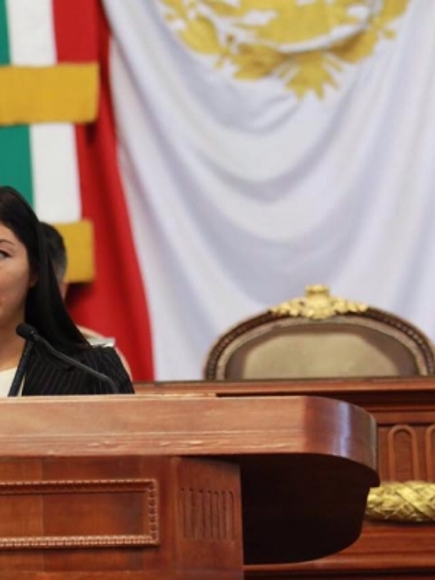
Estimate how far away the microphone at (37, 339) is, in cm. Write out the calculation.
Edges: (17, 326), (118, 387)
Physical size parallel to the image plane ~ 19.6 cm
Size in the image = sqrt((118 - 17)**2 + (387 - 326)**2) = 118 px
Focal length ~ 3420 px
Distance from the camera = focal length * physical size / size in the image = 3420 * 19.6 / 118 = 568.1 cm
